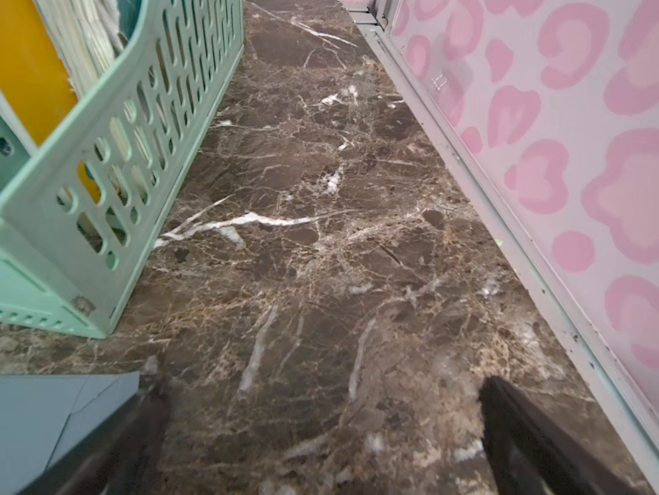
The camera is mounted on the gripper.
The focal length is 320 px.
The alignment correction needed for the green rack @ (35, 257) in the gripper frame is 10cm to the left and 3cm up.
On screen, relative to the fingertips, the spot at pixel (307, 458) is lower.
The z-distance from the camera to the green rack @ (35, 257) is 11cm.
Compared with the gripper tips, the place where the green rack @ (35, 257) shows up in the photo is higher.
